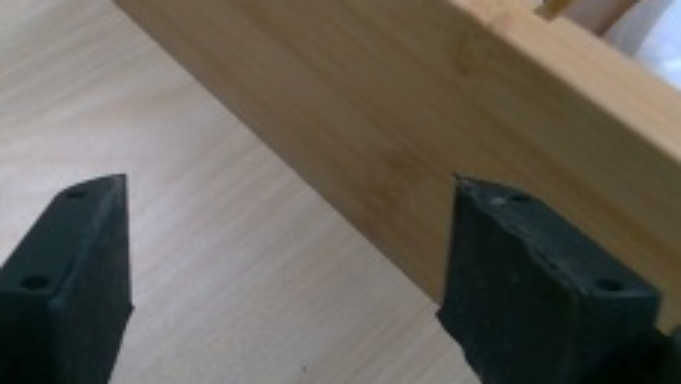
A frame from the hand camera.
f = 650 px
Given the spot at pixel [274, 259] and the spot at pixel [646, 301], the farther one from the lens is the spot at pixel [274, 259].
Relative to the camera, the spot at pixel [277, 19] sits at a depth of 148mm.
Looking through the camera, the spot at pixel [127, 64] is about 190mm away.
Ranking the spot at pixel [166, 280] and the spot at pixel [58, 298] by depth, the farther comes out as the spot at pixel [166, 280].
The spot at pixel [226, 250] is at a depth of 162mm.
The spot at pixel [226, 250] and the spot at pixel [127, 64] are 70mm apart.
